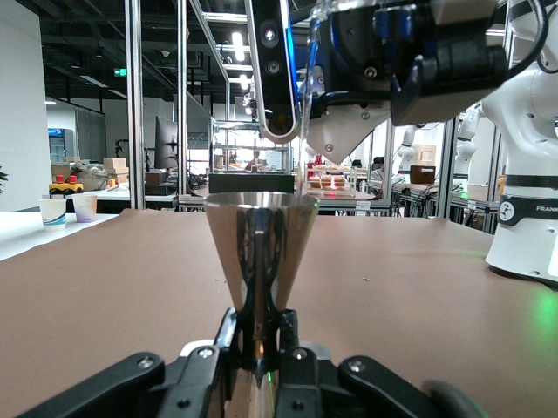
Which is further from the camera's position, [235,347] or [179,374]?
[235,347]

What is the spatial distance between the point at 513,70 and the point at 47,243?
2.912 feet

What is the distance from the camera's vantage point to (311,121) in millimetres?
246

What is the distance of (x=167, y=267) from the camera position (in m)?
0.617

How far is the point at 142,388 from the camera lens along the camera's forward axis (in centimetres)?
10.5

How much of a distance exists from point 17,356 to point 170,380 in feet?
1.066

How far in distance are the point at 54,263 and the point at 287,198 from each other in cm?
64.3

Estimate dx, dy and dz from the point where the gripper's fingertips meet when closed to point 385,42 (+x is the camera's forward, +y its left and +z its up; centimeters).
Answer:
(2.1, -6.8, 15.7)

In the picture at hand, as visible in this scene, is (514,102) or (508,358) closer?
(508,358)

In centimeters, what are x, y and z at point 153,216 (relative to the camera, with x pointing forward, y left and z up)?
(115.3, 43.7, -1.2)

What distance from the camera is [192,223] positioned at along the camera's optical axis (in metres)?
1.052

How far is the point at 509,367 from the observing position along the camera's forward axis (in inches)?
13.34

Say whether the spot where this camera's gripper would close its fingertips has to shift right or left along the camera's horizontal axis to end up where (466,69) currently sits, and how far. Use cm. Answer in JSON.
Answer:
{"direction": "right", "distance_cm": 9.8}

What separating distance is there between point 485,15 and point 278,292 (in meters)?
0.155

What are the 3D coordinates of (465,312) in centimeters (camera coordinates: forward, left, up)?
(46.6, -25.5, -13.8)

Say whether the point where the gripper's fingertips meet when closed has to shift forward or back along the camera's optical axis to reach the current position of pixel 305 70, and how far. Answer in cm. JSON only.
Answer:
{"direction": "forward", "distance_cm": 6.6}

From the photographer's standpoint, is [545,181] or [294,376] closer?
[294,376]

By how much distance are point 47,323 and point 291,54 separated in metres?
0.412

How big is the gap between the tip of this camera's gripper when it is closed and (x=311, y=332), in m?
0.251

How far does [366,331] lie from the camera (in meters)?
0.404

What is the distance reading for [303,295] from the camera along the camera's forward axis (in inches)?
20.08

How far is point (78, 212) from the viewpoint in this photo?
1076 mm

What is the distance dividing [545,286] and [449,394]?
634 mm

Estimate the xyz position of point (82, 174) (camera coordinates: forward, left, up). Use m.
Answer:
(1.932, 1.148, 0.220)

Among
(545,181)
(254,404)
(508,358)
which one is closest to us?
(254,404)

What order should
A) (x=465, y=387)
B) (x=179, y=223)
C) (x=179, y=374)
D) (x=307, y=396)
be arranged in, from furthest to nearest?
(x=179, y=223) > (x=465, y=387) > (x=179, y=374) > (x=307, y=396)

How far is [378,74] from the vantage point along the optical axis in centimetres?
21.0
